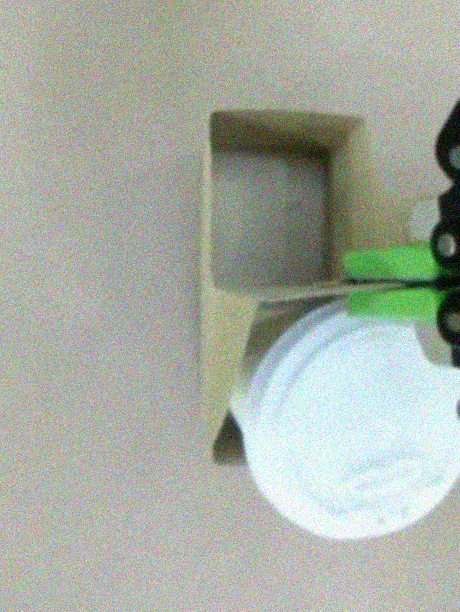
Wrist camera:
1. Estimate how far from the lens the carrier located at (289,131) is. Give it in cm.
33.0
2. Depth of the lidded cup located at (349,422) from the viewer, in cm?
17.5
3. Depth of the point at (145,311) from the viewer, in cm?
34.8
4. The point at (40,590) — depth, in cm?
35.6
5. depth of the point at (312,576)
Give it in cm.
36.5
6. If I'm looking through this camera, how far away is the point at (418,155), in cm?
35.1
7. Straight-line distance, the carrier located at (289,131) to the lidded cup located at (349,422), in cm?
21.8
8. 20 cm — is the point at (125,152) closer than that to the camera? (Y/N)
N
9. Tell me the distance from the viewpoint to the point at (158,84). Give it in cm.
34.0
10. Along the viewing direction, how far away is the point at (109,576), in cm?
35.7
